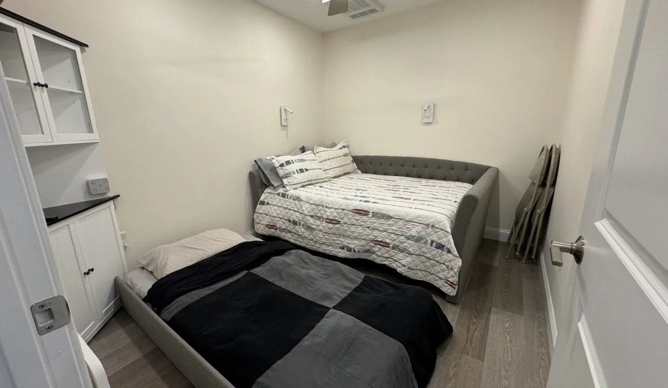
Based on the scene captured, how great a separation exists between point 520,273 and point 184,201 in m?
3.08

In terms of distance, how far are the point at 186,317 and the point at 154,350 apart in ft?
1.48

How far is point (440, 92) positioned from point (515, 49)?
778 millimetres

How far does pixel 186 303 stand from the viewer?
1571 millimetres

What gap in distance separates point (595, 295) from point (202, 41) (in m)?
3.04

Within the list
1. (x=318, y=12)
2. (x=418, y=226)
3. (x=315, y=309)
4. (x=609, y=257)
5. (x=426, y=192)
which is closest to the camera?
(x=609, y=257)

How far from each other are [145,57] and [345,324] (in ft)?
7.85

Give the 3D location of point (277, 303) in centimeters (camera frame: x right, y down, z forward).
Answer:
(-32, 61, 154)

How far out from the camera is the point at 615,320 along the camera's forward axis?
0.47m

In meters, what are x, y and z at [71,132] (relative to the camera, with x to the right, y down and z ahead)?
(-1.58, -0.37, 1.66)

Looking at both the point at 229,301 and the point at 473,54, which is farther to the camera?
the point at 473,54

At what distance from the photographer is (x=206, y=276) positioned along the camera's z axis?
1812mm

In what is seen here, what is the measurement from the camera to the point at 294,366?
3.72 feet

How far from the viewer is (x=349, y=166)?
3.73m

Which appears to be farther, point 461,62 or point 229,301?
point 461,62

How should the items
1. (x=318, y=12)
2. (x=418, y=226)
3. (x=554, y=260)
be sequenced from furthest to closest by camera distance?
1. (x=318, y=12)
2. (x=418, y=226)
3. (x=554, y=260)

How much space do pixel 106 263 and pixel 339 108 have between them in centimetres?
319

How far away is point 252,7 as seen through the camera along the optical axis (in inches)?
113

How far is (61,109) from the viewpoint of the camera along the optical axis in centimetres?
163

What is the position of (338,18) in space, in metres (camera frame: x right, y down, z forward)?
(0.06, -2.16, 3.38)

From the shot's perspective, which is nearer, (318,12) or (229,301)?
(229,301)

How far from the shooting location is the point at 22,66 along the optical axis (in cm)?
136

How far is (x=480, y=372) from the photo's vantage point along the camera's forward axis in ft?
4.82
